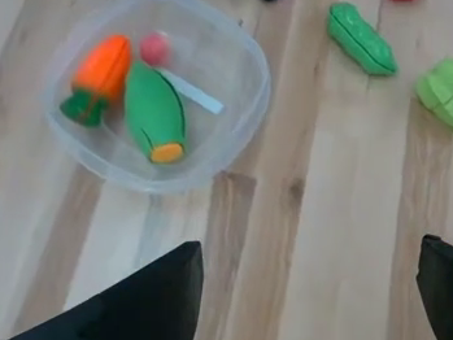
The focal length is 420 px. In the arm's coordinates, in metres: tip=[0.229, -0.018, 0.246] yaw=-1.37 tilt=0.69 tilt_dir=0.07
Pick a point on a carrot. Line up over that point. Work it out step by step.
Carrot: at (99, 73)
Where the gripper would land: (249, 309)
Gap right in the picture ≈ -0.134 m
Gap up in the picture ≈ 0.190 m
Picture right, in the arm's axes = (cos(yaw), sin(yaw)) = (cos(-1.37), sin(-1.37)) = (0.199, -0.980)
Picture up, in the arm's axes = (-sin(yaw), cos(yaw)) = (0.980, 0.199)
Move = gap right · picture right + gap up · picture up = -0.134 · (0.199, -0.980) + 0.190 · (0.980, 0.199) = (0.160, 0.169) m
Target = tip + move = (0.229, -0.018) + (0.160, 0.169) = (0.389, 0.151) m
Distance to move = √(0.160² + 0.169²) = 0.233 m
Already lined up (within 0.02 m)? 0.233 ≥ 0.02, so no
